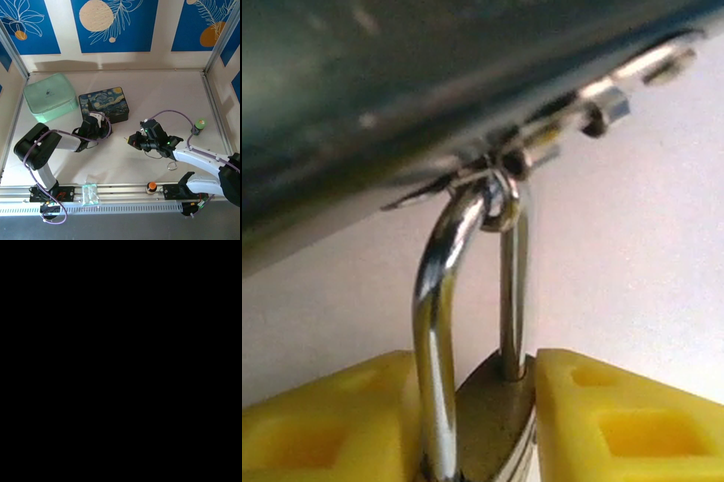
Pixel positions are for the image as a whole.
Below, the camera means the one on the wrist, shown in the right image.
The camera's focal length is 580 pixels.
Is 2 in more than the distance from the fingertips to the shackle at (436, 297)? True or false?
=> true
